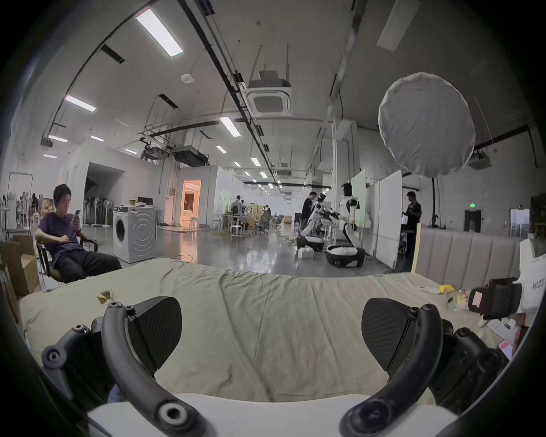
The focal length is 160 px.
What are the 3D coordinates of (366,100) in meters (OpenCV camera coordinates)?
(3.140, -3.984, 3.870)

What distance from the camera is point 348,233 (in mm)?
2828

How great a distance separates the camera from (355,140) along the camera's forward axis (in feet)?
18.326

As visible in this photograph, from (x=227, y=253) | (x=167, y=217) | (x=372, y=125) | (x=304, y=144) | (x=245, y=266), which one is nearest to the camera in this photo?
(x=245, y=266)

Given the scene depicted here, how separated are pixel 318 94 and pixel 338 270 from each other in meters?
5.213

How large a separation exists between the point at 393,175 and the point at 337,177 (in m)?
3.365

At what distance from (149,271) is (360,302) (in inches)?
45.23

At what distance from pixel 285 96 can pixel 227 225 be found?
5382 millimetres

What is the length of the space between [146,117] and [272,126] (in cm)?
535.1

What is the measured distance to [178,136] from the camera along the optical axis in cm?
611.1

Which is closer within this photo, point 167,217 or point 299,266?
point 299,266

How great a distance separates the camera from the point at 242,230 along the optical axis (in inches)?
225.98

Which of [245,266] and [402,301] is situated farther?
[245,266]

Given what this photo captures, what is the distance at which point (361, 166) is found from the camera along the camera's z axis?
5915mm

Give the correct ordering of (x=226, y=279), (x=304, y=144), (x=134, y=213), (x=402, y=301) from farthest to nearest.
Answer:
(x=304, y=144) > (x=134, y=213) > (x=226, y=279) > (x=402, y=301)

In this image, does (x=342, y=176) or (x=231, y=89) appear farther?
(x=342, y=176)

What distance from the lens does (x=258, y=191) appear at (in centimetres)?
776.8

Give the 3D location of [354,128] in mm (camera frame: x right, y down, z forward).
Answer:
(3387, -3771, 5524)

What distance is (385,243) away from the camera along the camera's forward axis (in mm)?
2715

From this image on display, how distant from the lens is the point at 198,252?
3.357m

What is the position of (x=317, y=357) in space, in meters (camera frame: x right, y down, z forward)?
(0.118, 0.371, 0.319)

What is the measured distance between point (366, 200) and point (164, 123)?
8322 mm

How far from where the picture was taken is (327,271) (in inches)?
100.43
